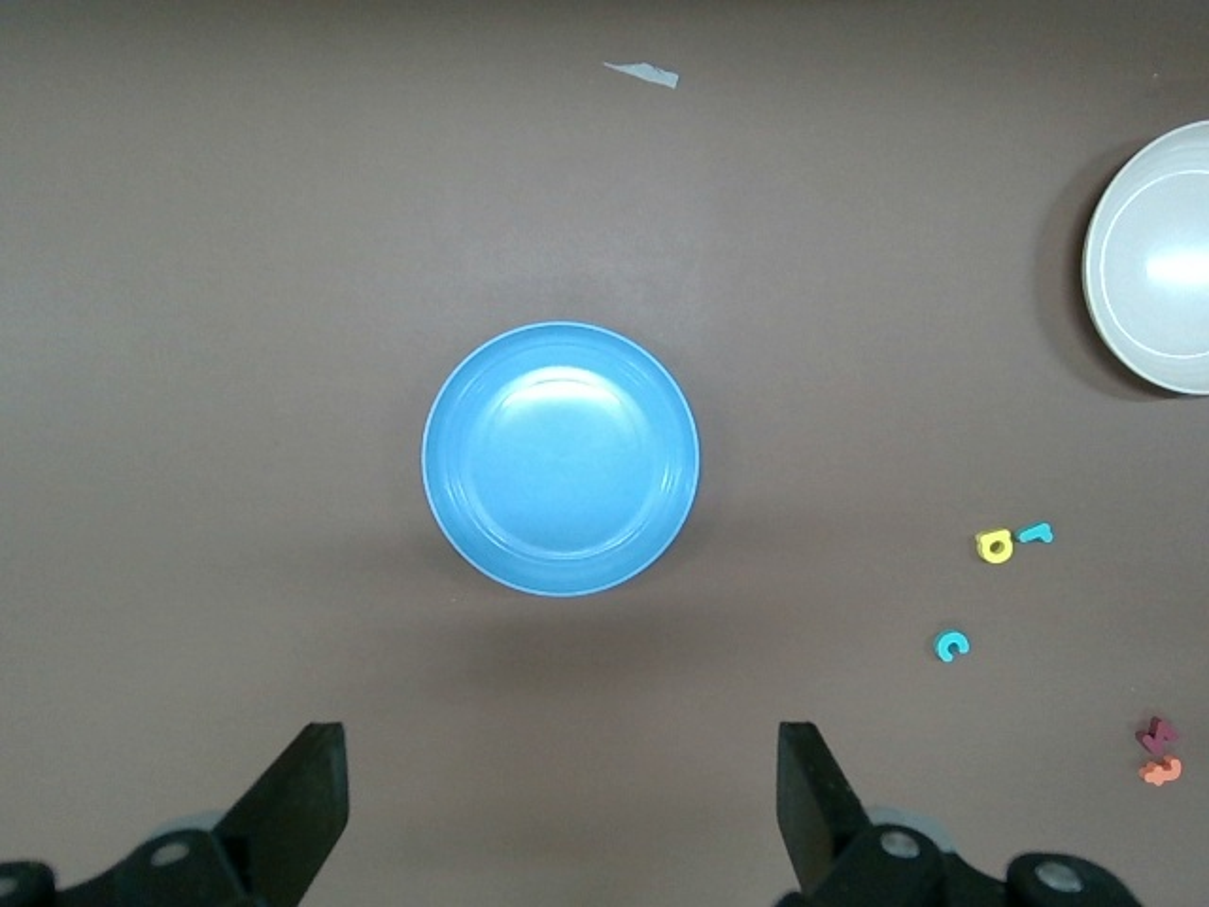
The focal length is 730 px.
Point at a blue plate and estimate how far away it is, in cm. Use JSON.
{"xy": [560, 435], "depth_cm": 54.1}
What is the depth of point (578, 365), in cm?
53.4
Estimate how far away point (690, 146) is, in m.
0.529
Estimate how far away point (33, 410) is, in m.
0.527
